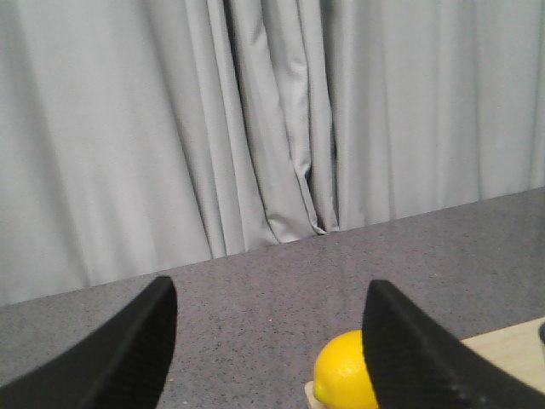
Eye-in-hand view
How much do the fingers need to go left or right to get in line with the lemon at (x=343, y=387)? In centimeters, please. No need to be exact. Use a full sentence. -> The sideways correction needed to align the end effector with the lemon at (x=343, y=387) is 6 cm right.
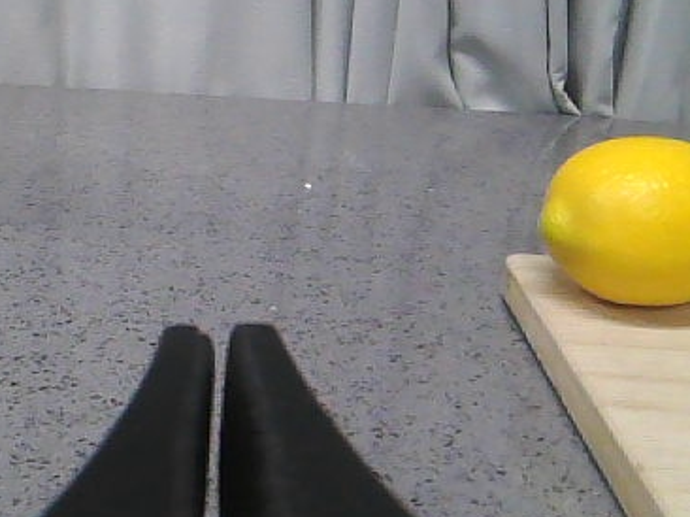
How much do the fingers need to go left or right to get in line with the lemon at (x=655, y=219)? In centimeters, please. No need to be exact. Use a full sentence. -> The sideways correction needed to align the end effector with the lemon at (x=655, y=219) is 16 cm right.
